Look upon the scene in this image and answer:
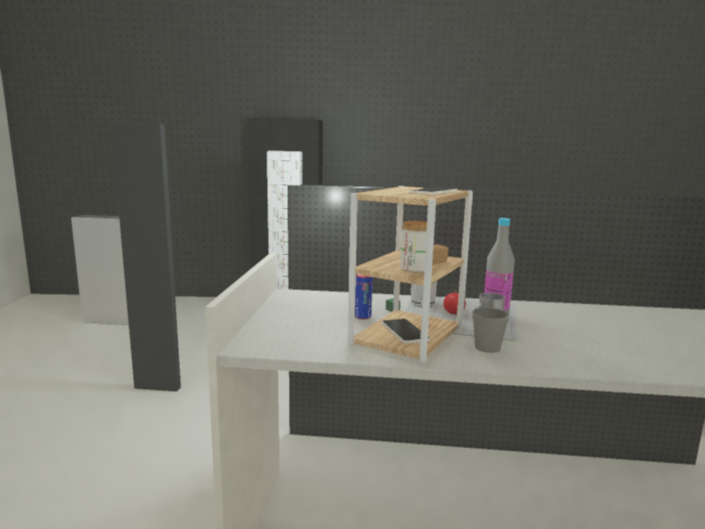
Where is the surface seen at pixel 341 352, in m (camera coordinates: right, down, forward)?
(-0.027, 0.217, 1.252)

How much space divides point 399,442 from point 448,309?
2.972ft

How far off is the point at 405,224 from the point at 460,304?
1.106 ft

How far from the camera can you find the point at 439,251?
4.360ft

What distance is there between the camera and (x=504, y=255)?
1.433 meters

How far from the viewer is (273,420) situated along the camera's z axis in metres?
1.823

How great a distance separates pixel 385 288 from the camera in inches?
79.49

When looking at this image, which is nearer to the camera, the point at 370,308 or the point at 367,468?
the point at 370,308

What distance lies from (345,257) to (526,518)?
113.3cm

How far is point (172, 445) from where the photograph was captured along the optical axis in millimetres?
2116

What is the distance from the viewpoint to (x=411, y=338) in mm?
1289

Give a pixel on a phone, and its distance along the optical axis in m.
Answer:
(433, 190), 1.243 m

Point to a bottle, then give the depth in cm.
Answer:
(500, 265), 143.5 cm

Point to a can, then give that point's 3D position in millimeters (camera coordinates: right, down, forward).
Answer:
(363, 296), at (32, 93, 1466)

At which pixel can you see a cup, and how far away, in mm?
(489, 328), 1244 mm

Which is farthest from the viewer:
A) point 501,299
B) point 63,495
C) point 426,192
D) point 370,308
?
point 63,495

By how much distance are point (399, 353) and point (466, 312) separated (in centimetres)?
40.8

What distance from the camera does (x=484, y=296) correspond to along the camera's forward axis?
1.428 meters

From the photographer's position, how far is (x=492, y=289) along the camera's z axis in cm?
146.0

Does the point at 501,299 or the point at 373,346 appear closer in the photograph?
the point at 373,346

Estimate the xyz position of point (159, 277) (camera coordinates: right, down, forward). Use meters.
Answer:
(-0.926, 0.061, 2.427)
